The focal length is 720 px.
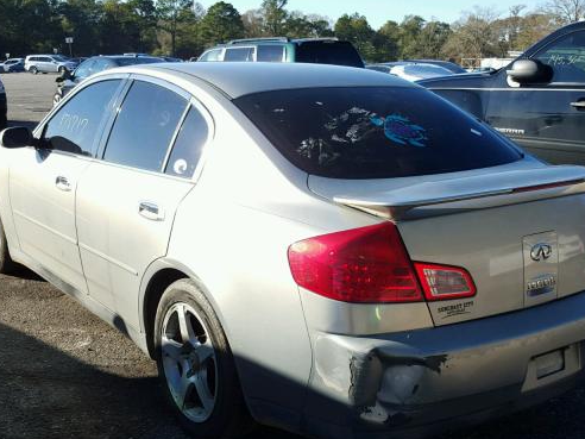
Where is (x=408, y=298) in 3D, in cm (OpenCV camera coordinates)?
(38, 26, 238)

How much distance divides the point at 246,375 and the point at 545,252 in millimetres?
1194

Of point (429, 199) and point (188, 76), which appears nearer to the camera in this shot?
point (429, 199)

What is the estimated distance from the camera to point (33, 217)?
4427 millimetres

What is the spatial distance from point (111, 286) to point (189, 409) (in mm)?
830

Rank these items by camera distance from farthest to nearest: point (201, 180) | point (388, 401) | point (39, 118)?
point (39, 118), point (201, 180), point (388, 401)

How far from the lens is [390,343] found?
7.63ft

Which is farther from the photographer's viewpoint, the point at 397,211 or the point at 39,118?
the point at 39,118

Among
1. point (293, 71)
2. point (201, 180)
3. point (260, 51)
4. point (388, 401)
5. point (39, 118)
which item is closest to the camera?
point (388, 401)

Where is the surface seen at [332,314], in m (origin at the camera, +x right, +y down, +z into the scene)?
(0.13, 0.31, 2.37)

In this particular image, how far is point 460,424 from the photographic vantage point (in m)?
2.47

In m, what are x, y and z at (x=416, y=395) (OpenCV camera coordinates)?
(0.41, 0.58, 2.34)

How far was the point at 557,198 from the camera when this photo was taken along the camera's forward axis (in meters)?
2.72

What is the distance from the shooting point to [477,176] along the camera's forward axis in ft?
9.22

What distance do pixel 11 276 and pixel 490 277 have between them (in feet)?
12.9

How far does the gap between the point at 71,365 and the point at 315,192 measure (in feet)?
6.27

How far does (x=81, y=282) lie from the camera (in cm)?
396

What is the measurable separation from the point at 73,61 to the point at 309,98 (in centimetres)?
7727

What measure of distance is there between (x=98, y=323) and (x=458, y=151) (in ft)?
8.13

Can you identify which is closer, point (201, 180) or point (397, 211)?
point (397, 211)

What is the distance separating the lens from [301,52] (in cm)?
1342

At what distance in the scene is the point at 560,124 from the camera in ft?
21.9

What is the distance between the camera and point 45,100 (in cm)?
2613
